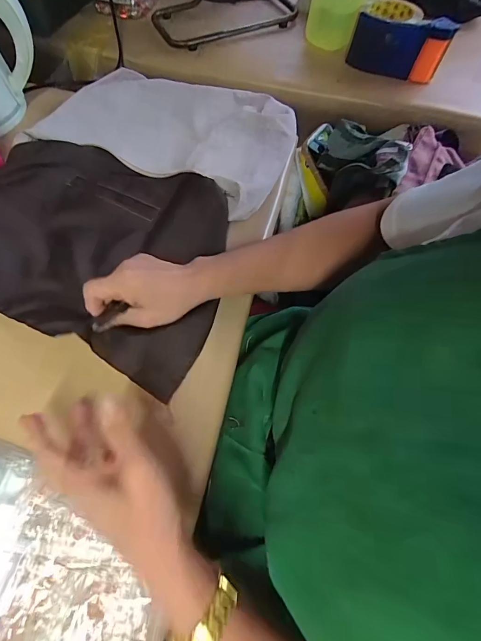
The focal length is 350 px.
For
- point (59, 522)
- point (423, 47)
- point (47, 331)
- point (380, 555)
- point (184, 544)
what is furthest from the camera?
point (423, 47)

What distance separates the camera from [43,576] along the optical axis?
0.959ft

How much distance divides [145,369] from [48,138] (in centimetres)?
37.5

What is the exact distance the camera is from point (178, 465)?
13.68 inches

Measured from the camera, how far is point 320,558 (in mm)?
223

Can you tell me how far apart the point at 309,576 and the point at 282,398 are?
0.114 m

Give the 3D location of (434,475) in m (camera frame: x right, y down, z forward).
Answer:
(0.083, 0.065, 0.188)

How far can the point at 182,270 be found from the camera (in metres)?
0.369

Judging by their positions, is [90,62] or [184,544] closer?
[184,544]

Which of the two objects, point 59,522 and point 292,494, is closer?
point 292,494

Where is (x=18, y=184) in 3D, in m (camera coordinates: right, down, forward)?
(-0.292, -0.179, 0.399)

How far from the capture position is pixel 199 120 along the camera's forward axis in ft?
1.659

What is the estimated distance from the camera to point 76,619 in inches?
11.32

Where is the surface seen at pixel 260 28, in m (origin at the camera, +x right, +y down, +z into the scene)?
(0.037, -0.603, 0.652)

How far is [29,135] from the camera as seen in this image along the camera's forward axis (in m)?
0.427

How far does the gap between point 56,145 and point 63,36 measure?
1.335 ft

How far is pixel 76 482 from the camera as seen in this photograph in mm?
252

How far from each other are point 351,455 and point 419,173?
0.444 meters

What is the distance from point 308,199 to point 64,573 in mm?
541

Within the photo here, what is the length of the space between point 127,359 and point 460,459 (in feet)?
0.894

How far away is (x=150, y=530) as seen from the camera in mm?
244

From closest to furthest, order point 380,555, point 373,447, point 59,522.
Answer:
point 380,555 < point 373,447 < point 59,522
